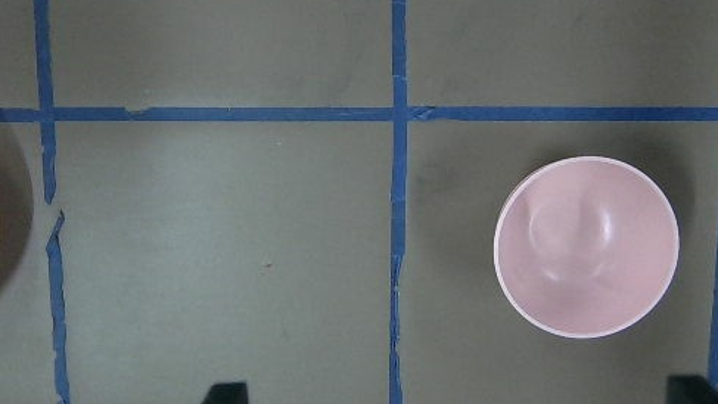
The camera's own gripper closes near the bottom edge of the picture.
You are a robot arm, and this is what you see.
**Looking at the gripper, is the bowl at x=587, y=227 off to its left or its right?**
right

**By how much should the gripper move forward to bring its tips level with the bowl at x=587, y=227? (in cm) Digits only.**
33.0

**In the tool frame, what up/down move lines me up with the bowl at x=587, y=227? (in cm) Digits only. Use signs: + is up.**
-3.4

